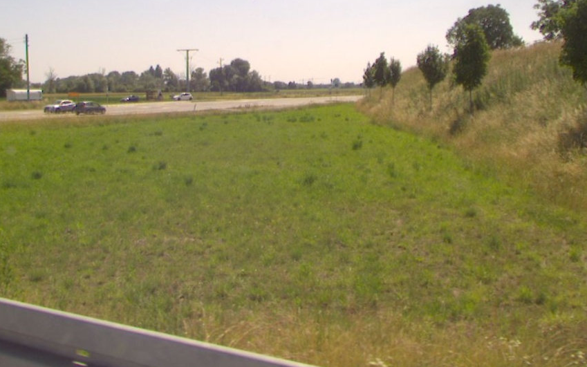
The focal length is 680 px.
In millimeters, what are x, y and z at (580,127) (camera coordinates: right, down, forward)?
(10233, -2004, 25575)

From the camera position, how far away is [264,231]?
17.7 meters

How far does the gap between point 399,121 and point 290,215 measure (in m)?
34.6

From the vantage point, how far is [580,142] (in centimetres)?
2478

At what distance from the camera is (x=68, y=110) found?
60.9 meters

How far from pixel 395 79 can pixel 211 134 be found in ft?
89.4

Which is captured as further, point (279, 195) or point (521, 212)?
point (279, 195)

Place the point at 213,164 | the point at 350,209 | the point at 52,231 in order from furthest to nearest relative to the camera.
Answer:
the point at 213,164 > the point at 350,209 > the point at 52,231

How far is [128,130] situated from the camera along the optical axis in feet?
178

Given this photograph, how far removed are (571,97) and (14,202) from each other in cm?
2407

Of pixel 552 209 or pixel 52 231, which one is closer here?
pixel 52 231

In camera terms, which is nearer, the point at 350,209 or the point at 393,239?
the point at 393,239

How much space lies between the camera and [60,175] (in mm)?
25739

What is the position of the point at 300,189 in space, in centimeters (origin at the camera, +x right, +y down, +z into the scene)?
(20, 17, 2397)

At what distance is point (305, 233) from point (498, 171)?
12.1 meters

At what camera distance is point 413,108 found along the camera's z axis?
6345 centimetres

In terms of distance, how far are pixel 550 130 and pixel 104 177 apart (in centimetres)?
1818

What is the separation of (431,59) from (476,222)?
35.9 meters

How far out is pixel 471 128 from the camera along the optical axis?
37.6 m

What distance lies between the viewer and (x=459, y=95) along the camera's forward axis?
52237 millimetres

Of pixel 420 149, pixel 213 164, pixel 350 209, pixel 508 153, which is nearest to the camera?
pixel 350 209

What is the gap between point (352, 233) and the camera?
1710 cm

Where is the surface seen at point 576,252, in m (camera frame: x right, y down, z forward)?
(5.92, 1.35, 15.32)
